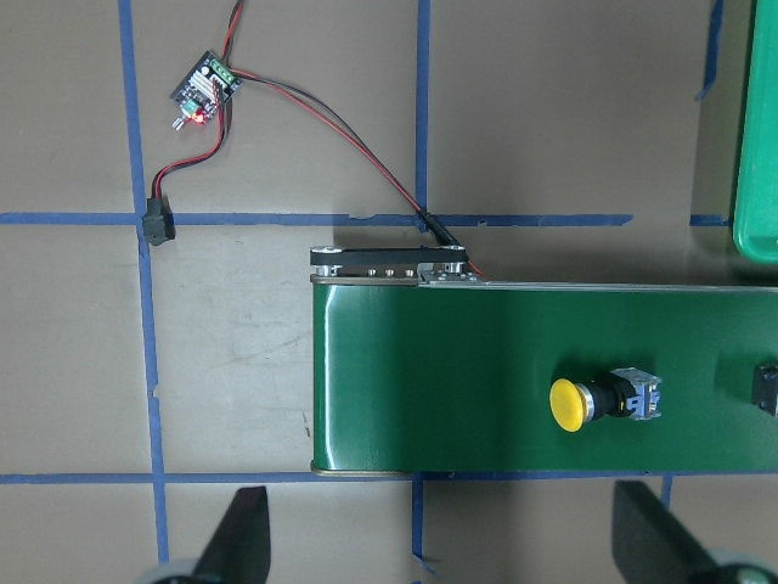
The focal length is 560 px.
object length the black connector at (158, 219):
1.5 inches
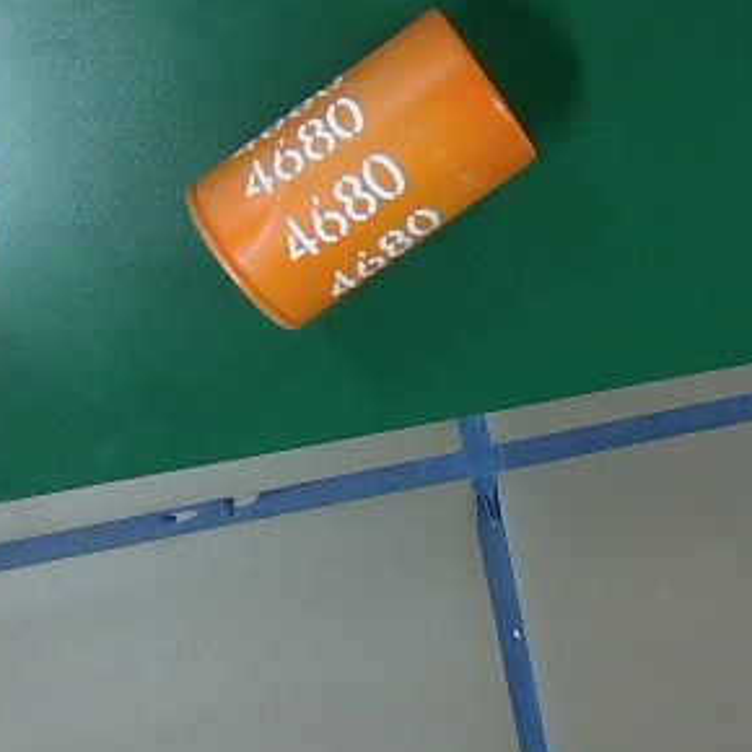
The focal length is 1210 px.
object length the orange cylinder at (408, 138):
3.2 inches
